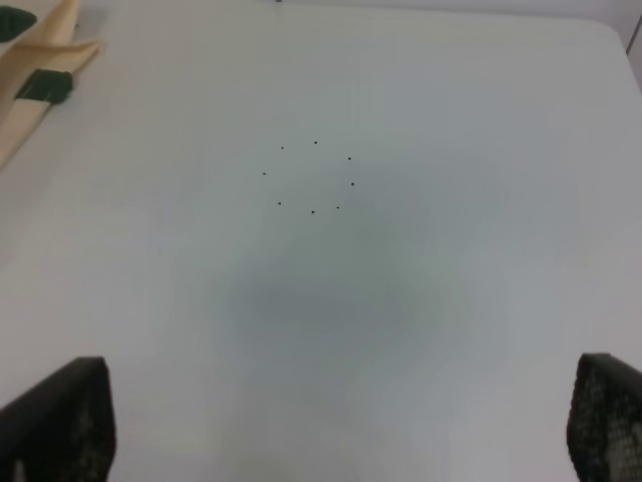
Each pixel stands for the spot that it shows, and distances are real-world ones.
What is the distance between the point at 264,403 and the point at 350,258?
12.4cm

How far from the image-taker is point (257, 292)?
1.375 feet

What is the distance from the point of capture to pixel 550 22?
650mm

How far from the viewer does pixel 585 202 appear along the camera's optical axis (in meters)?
0.480

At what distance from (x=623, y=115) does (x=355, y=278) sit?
1.010ft

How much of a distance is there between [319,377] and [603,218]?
255 mm

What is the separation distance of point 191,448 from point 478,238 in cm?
24.8

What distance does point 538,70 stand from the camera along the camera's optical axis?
59.4cm

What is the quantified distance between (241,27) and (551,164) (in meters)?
0.341

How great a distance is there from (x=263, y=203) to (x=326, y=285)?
9.2 centimetres

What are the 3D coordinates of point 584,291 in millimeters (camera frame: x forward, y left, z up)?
(425, -180, -34)

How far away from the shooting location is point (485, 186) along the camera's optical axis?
49.0 centimetres

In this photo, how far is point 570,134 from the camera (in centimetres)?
53.3

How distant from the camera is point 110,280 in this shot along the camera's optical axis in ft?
1.393

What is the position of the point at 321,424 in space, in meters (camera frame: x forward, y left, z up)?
(0.359, 0.001, -0.107)

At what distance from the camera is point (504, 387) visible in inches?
14.85

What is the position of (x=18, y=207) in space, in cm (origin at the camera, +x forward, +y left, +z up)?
(46.8, 23.1, 2.6)

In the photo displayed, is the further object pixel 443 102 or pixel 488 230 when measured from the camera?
pixel 443 102

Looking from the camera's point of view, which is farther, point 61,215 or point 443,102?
point 443,102

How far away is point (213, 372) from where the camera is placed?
0.380 metres

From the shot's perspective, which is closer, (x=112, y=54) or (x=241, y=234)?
(x=241, y=234)
